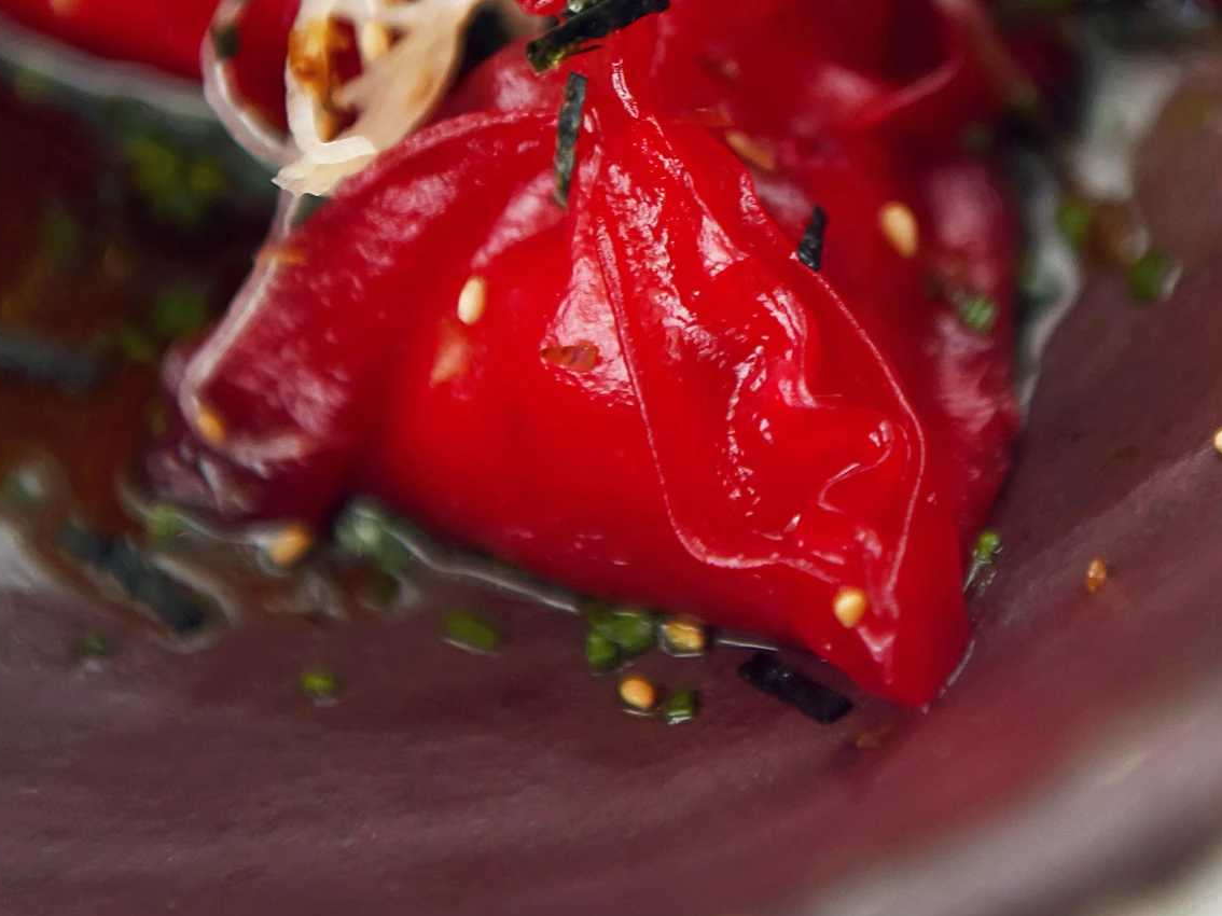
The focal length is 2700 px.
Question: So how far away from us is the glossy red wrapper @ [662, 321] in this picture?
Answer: 7.1in

